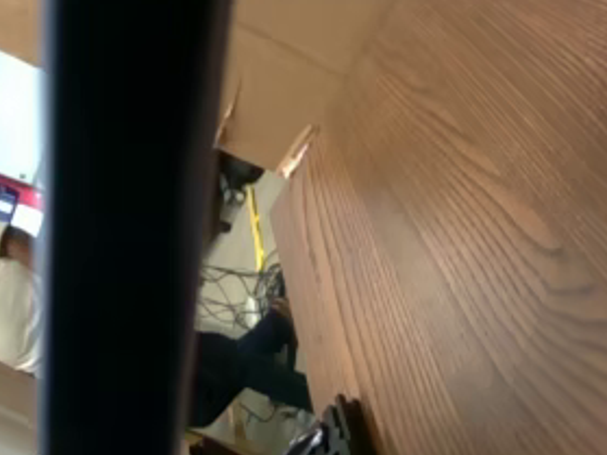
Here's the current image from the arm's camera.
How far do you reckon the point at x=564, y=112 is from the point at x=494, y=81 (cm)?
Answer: They're about 9.2 cm apart.
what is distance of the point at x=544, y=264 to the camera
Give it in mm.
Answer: It's about 459 mm away.
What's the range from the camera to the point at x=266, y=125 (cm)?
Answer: Around 87.7 cm.
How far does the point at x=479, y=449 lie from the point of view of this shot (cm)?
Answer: Close to 44.7 cm.
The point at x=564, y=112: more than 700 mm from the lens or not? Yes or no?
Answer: No
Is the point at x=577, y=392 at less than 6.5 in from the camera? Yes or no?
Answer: No
